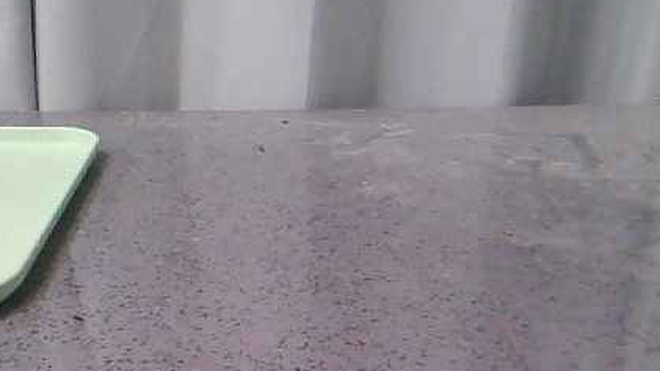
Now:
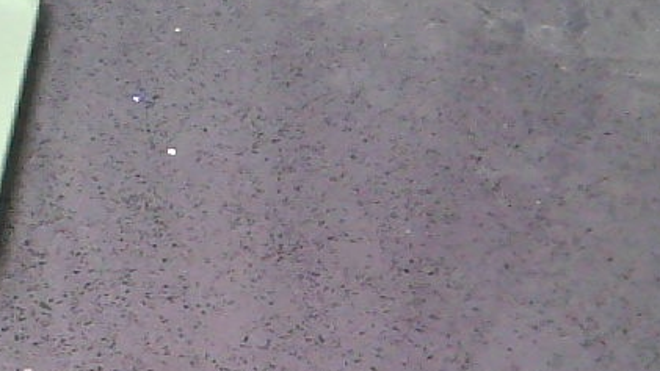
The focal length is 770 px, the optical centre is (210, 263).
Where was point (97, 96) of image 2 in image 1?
[144, 198]
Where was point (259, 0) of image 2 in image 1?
[293, 150]
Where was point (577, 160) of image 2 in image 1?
[611, 235]
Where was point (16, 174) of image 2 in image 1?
[62, 240]
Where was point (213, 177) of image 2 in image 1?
[250, 243]
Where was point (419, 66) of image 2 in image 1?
[445, 183]
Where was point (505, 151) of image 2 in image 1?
[537, 229]
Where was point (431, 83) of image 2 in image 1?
[458, 193]
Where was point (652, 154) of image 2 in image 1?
out of view
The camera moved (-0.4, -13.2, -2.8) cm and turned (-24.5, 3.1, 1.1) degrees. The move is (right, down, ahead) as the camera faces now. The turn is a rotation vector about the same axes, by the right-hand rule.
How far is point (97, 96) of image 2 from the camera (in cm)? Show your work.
In image 1: (144, 198)
Lens distortion: small
Corrected for the turn = (144, 198) rotated by (24.5, -3.1, -1.1) degrees = (84, -169)
Disparity in y = -169 - 96 = -265 px
Pixels from centre = -169 - 263 = -432 px
Depth = (focal length · move down - pixels from centre · move ahead) / disparity = (770 · (-13.2) - (-432) · (-2.8)) / (-265) = (-10164 - 1209.6) / (-265) = -11373.6 / (-265) = 42.9 cm
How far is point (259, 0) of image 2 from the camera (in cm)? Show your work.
In image 1: (293, 150)
Lens distortion: small
Corrected for the turn = (293, 150) rotated by (24.5, -3.1, -1.1) degrees = (255, -234)
Disparity in y = -234 - 0 = -234 px
Pixels from centre = -234 - 263 = -497 px
Depth = (focal length · move down - pixels from centre · move ahead) / disparity = (770 · (-13.2) - (-497) · (-2.8)) / (-234) = (-10164 - 1391.6) / (-234) = -11555.6 / (-234) = 49.4 cm
